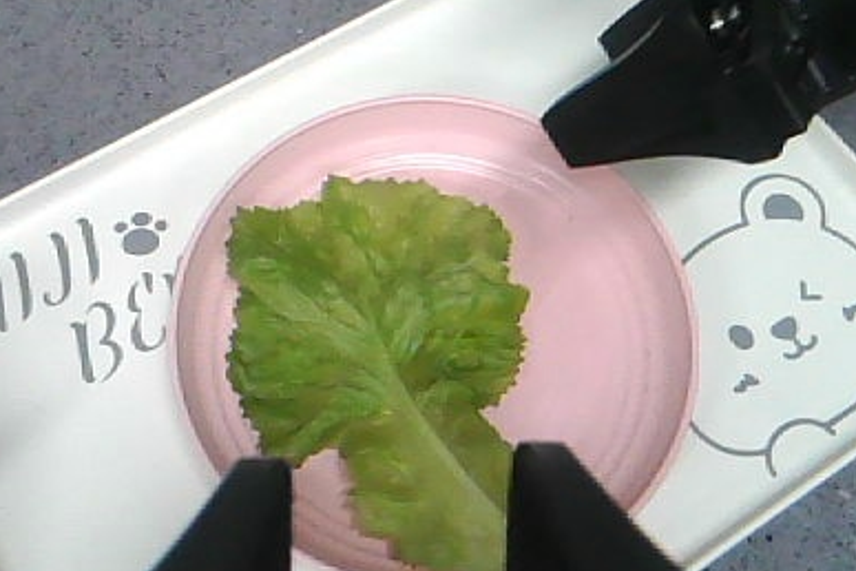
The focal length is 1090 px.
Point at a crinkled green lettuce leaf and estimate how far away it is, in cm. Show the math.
Pixel: (377, 339)
Endpoints: (357, 519), (385, 180)
Span in the image = √((385 - 357)² + (519 - 180)²) = 340 px
True span ≈ 13.5 cm
Distance from the camera = focal length × true span / span in the image = 1090 × 13.5 / 340 = 43.3 cm
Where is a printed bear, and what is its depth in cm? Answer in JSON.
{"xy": [808, 322], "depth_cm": 43.1}
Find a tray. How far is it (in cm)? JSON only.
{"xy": [60, 450], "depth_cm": 40.1}
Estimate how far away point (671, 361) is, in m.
0.413
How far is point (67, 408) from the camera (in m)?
0.408
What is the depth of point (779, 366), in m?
0.424
